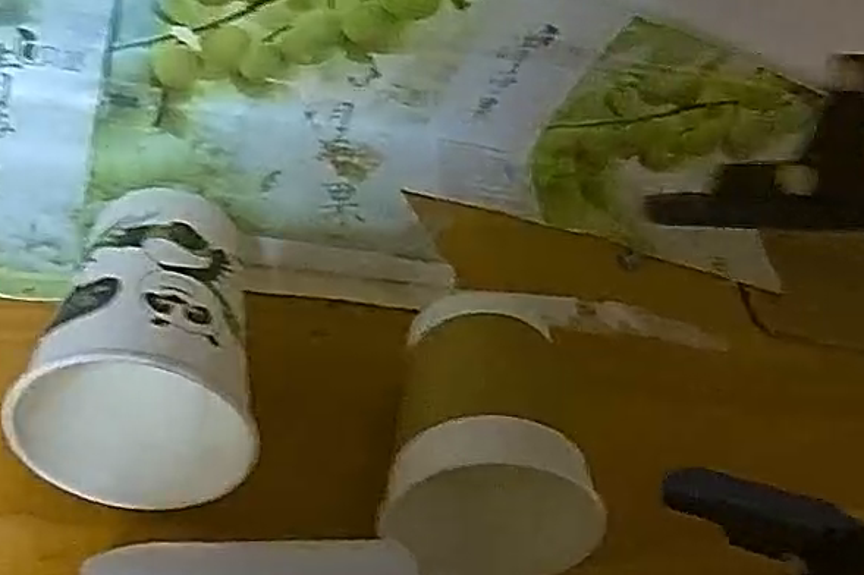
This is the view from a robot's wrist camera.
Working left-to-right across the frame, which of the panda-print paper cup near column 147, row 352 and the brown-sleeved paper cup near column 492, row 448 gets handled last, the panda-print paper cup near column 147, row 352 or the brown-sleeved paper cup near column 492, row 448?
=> the brown-sleeved paper cup
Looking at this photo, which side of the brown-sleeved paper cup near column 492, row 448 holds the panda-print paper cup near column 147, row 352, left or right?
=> left
